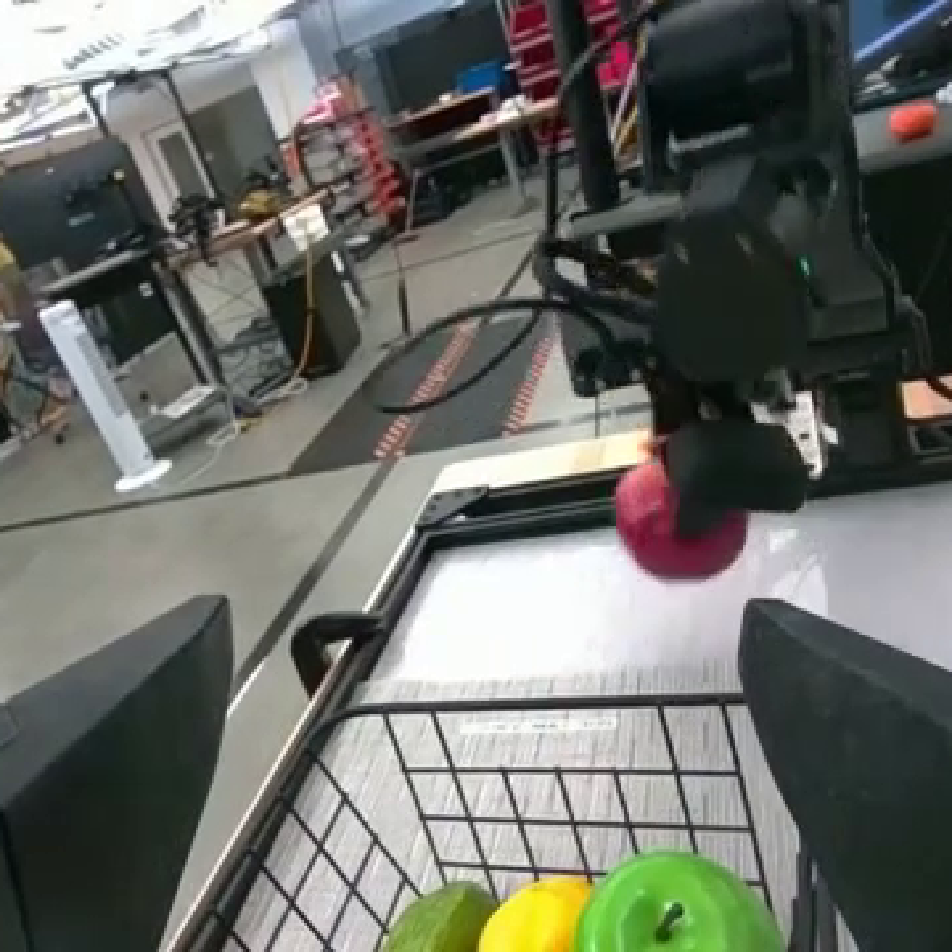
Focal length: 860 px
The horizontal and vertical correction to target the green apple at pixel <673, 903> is 8.6cm to the right and 19.7cm down.
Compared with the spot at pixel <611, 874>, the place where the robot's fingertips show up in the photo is higher.
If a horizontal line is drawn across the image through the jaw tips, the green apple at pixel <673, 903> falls below it.
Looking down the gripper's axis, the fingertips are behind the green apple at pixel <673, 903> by 14.6cm.
